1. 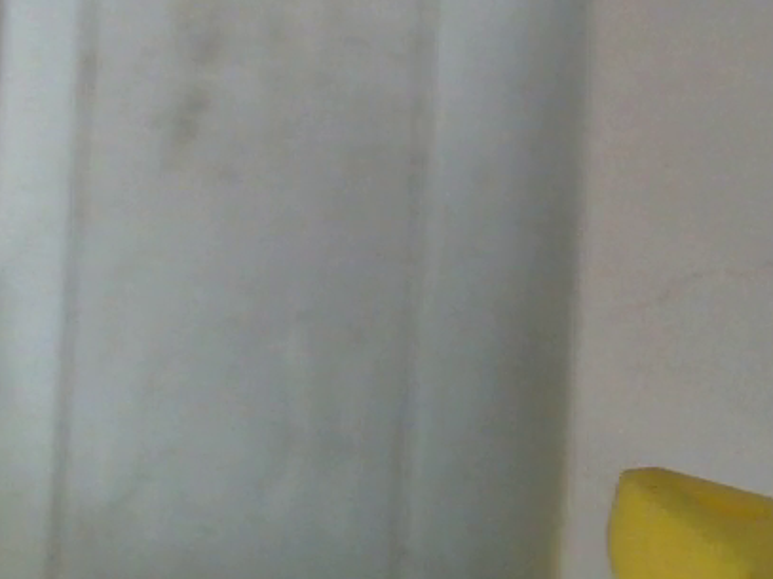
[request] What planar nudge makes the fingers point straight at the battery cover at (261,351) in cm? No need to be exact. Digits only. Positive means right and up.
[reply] 0, 4
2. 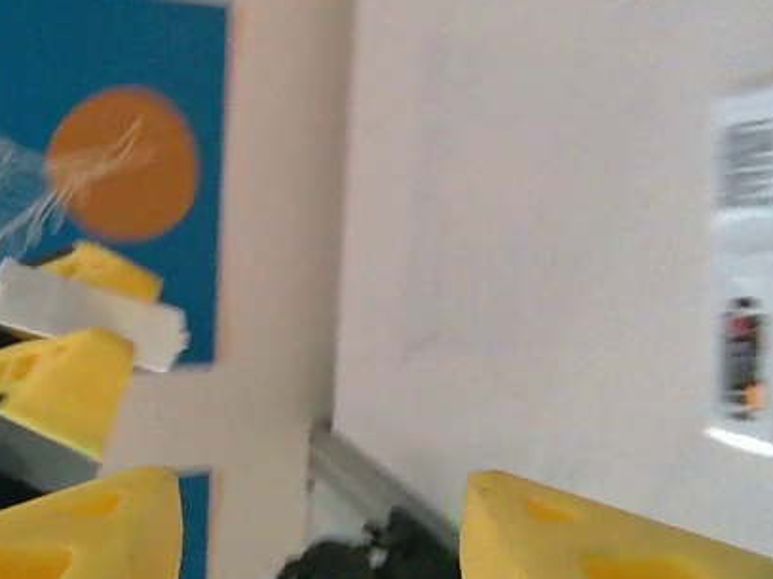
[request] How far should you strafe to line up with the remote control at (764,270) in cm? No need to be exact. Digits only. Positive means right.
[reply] 22
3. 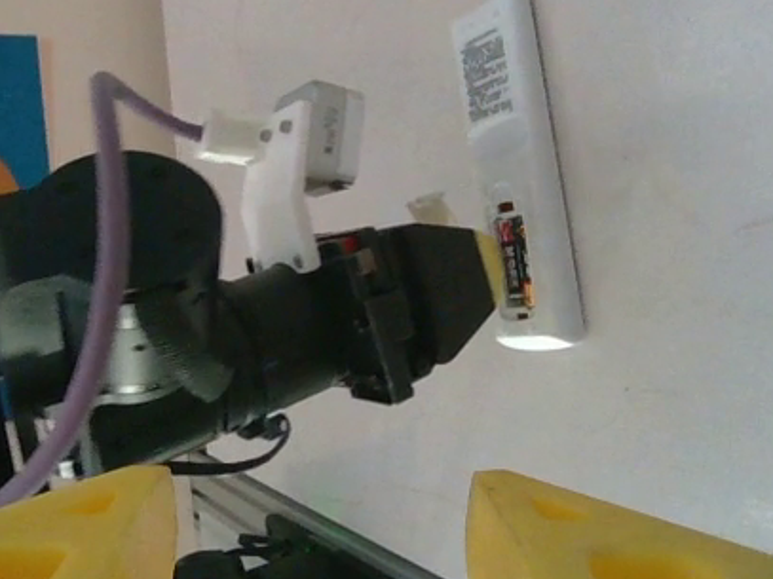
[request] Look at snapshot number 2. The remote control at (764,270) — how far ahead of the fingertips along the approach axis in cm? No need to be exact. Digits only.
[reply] 25
